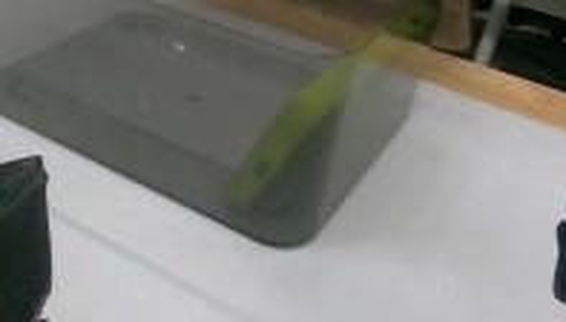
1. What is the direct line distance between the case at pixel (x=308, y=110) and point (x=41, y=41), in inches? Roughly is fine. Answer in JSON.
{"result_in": 6}
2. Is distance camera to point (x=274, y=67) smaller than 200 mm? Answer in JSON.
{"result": false}
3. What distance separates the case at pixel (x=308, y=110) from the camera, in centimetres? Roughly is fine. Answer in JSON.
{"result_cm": 24}
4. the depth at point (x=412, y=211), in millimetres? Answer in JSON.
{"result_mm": 318}
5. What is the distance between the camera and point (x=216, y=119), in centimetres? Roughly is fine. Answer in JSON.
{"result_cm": 26}
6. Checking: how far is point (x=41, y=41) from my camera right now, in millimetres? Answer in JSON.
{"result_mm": 291}
